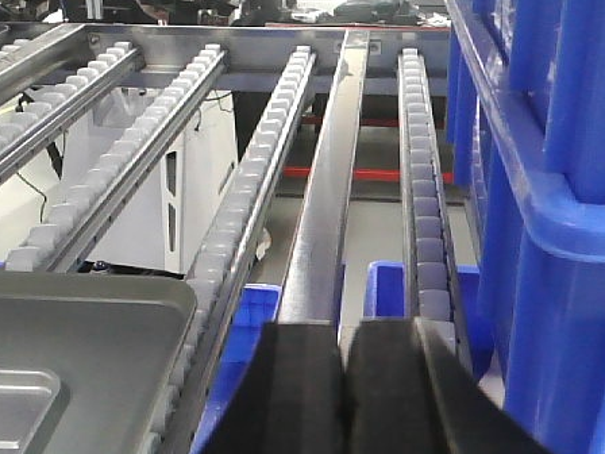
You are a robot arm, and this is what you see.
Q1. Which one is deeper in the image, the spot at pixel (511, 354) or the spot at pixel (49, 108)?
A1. the spot at pixel (49, 108)

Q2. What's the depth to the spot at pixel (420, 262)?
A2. 20.9 inches

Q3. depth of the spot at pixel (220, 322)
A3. 18.8 inches

